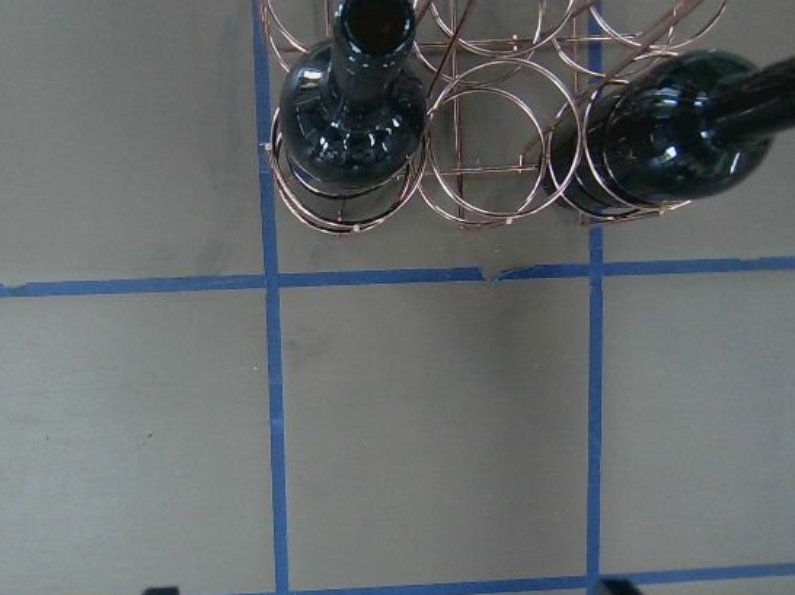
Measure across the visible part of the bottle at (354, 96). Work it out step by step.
Physical size ≈ 6.8 cm
Edges: (281, 96), (424, 96)
Apparent size = 424 - 281 = 143 px
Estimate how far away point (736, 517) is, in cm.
51.6
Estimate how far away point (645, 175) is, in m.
0.342
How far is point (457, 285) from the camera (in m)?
0.490
